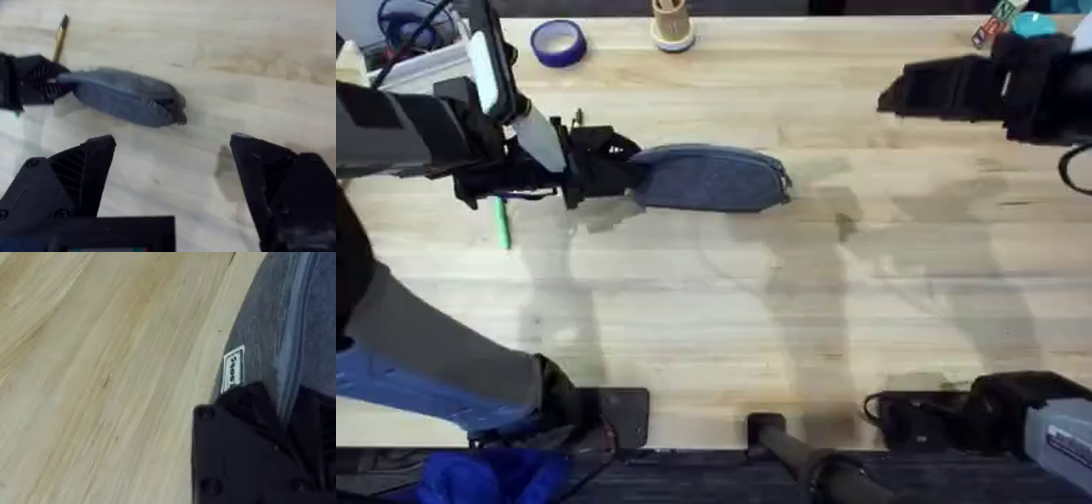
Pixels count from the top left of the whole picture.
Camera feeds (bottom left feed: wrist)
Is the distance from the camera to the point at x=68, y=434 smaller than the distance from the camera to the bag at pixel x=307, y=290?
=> No
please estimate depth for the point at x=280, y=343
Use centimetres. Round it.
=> 19cm
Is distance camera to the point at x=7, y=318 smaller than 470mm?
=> Yes
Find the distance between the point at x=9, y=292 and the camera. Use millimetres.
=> 358mm
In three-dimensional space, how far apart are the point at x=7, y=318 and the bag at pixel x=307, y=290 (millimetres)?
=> 267mm
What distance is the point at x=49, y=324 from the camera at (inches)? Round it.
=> 13in
